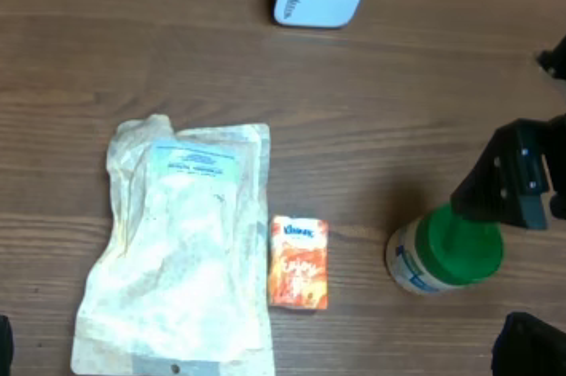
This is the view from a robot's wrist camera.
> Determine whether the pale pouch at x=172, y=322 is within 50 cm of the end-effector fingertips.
Yes
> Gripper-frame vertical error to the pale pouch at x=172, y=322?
Down: 22.5 cm
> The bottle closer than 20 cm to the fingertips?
No
